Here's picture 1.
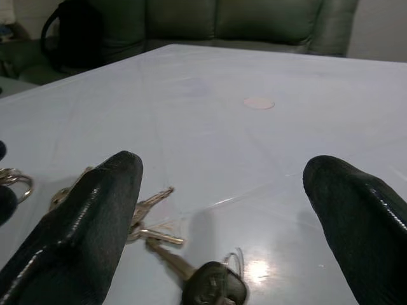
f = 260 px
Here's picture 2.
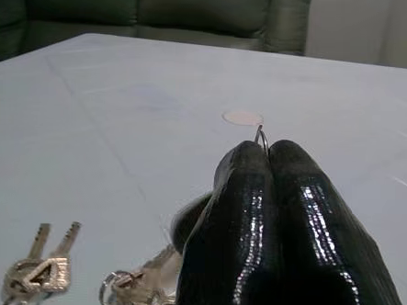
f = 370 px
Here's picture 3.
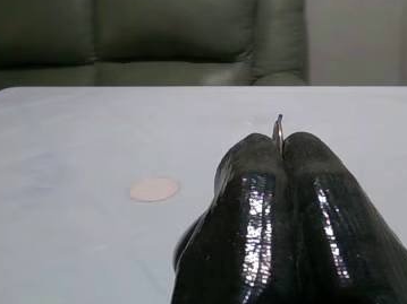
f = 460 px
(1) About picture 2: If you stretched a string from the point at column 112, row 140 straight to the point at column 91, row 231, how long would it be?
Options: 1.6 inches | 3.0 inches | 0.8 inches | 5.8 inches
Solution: 5.8 inches
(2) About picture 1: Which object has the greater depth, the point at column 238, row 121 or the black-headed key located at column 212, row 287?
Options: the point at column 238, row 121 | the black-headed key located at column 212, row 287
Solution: the point at column 238, row 121
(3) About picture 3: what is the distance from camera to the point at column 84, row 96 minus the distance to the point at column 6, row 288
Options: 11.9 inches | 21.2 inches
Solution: 21.2 inches
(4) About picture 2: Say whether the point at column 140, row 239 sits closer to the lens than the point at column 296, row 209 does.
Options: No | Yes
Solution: No
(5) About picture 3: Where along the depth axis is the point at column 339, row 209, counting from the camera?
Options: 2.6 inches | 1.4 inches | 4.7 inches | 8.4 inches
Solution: 2.6 inches
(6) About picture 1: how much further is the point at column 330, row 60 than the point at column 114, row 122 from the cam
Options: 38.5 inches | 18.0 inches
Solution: 18.0 inches
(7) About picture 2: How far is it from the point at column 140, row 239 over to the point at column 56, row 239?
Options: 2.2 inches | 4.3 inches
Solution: 2.2 inches
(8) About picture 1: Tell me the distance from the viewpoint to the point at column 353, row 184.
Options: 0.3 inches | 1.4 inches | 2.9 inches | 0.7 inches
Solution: 2.9 inches
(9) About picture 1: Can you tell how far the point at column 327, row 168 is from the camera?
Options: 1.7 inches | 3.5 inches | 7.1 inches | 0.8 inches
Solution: 3.5 inches
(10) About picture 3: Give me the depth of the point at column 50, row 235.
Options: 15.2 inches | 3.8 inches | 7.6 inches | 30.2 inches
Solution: 15.2 inches
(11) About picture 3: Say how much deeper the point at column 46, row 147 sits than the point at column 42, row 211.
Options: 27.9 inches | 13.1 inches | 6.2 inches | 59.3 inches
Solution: 6.2 inches
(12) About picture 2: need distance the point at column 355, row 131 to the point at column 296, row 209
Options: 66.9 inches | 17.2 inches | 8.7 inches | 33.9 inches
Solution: 17.2 inches
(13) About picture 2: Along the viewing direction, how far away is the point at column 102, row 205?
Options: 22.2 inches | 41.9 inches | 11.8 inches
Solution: 11.8 inches
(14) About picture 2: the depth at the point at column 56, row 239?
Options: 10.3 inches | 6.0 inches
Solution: 10.3 inches
